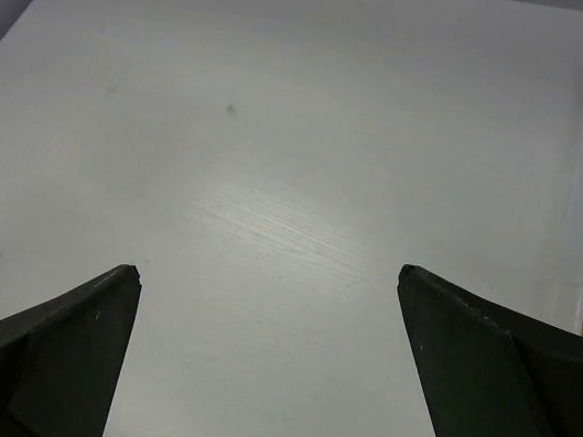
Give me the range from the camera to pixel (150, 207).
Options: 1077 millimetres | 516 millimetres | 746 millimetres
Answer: 516 millimetres
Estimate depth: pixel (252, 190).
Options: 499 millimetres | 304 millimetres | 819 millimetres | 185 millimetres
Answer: 499 millimetres
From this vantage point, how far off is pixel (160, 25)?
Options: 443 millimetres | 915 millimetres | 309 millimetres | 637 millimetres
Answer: 637 millimetres
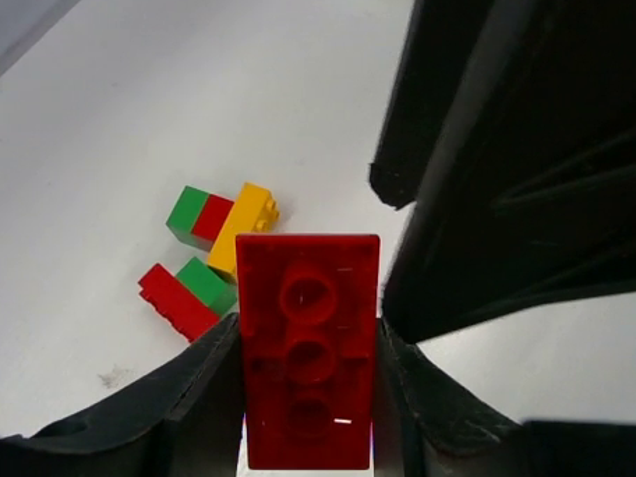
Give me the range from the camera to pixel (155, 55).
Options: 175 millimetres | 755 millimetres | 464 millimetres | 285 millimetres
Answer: 464 millimetres
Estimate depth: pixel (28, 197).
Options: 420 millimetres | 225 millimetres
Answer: 420 millimetres
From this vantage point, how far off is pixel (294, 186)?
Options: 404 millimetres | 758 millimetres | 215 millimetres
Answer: 404 millimetres
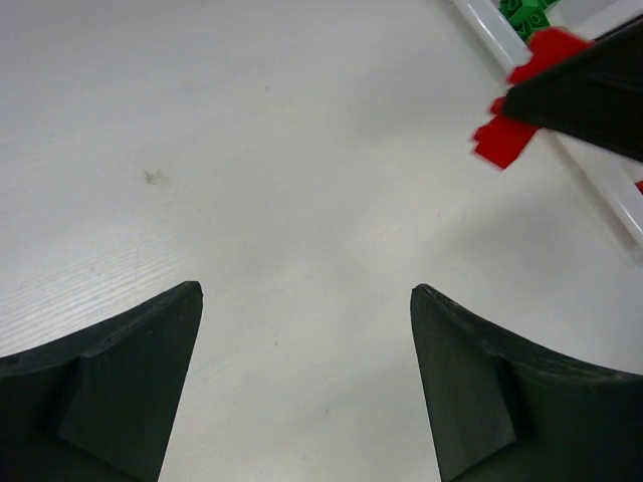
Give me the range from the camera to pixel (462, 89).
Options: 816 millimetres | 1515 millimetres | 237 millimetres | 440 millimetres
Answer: 440 millimetres
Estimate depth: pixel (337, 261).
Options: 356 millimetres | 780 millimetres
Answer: 356 millimetres
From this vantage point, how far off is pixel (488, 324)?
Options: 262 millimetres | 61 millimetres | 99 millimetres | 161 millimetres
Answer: 99 millimetres
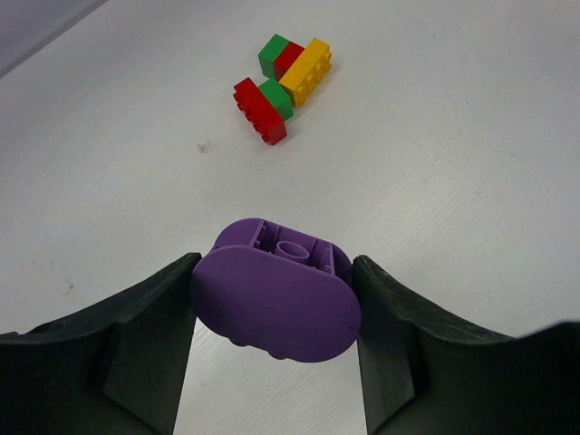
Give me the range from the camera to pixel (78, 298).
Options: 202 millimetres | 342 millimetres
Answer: 342 millimetres
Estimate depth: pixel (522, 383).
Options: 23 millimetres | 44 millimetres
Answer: 44 millimetres
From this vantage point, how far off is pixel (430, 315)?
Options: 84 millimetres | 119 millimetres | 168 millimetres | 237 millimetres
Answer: 84 millimetres
